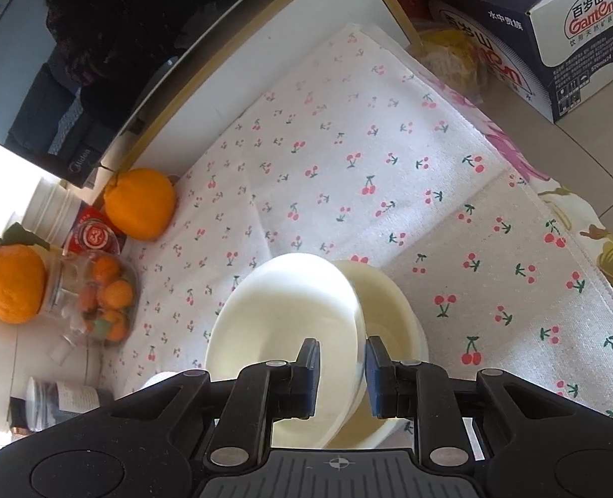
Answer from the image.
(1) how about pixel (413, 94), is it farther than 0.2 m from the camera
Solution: yes
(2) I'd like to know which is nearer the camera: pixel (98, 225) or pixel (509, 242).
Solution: pixel (509, 242)
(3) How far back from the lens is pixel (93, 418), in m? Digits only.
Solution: 0.063
